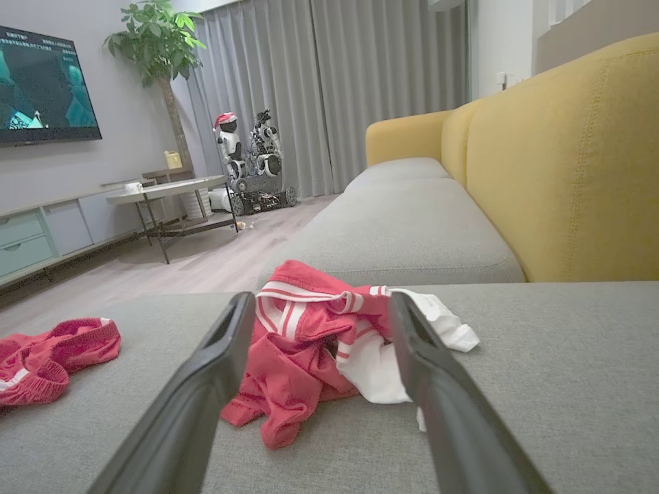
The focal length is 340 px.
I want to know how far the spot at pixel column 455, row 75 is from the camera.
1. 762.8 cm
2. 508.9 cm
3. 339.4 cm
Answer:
3
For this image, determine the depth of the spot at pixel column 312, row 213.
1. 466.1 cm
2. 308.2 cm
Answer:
2
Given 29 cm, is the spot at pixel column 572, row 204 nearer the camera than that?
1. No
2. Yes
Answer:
1
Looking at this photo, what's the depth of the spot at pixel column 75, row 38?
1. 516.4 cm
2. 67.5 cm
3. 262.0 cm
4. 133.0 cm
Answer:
3
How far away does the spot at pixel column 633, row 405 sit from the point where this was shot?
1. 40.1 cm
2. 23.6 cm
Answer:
2
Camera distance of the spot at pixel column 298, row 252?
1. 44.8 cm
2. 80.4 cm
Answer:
2
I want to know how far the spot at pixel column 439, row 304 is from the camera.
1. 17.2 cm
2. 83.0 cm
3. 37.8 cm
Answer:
3
